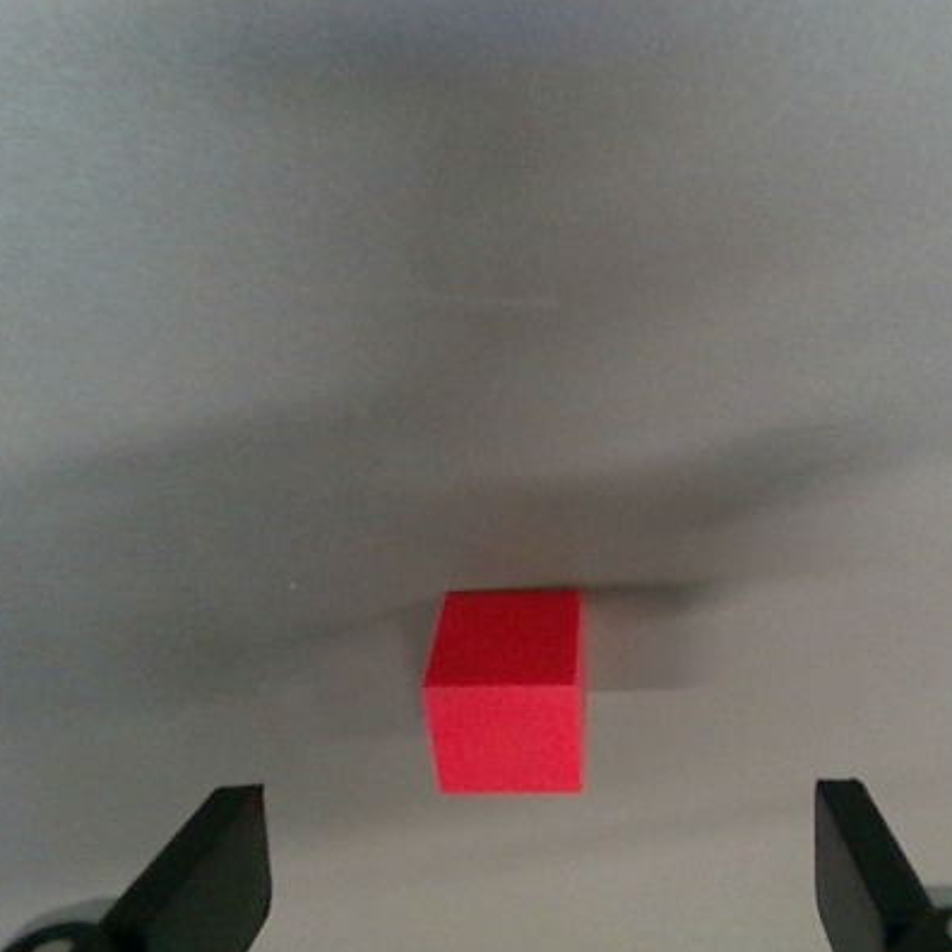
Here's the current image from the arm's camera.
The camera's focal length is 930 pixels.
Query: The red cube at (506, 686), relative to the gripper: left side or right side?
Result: Left, no doubt.
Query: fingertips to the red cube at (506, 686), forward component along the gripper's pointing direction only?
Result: Around 4.6 centimeters to go.
